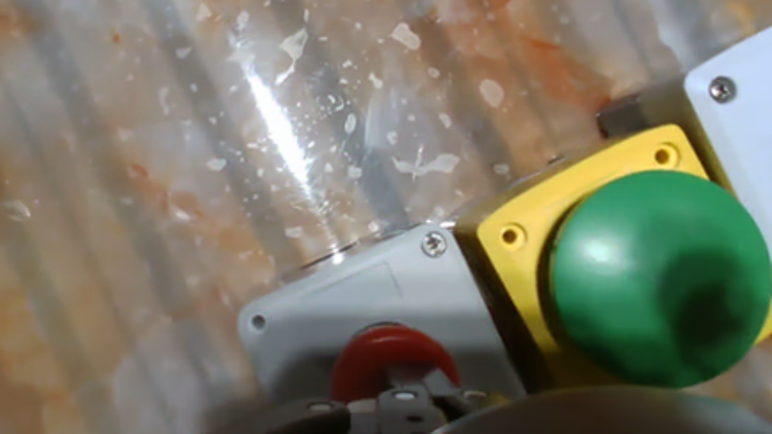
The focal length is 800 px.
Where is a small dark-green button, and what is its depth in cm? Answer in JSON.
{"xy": [662, 280], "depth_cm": 22.1}
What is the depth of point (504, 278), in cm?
24.2
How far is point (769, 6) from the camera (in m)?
0.310
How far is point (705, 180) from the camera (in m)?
0.224
